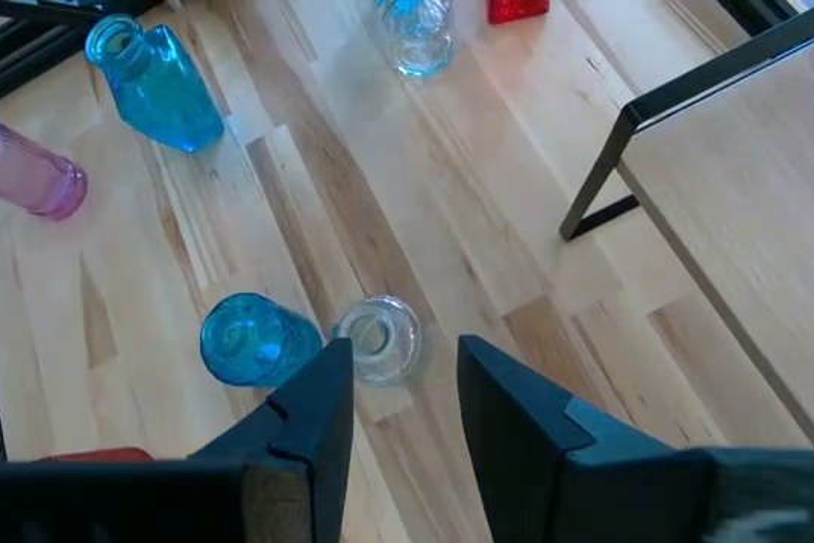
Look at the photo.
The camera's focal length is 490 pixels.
- how much distance between gripper fingers and the black shelf leg at (593, 181)
A) 0.149 m
B) 0.217 m
- B)
- Which way is the blue vase at (250, 337) from the fingertips, left or right, and how far?
A) left 0.081 m
B) right 0.081 m
- A)
- The blue vase at (250, 337) — how far ahead of the fingertips along the approach axis?
A) 0.185 m
B) 0.407 m
C) 0.084 m
D) 0.038 m
- A)
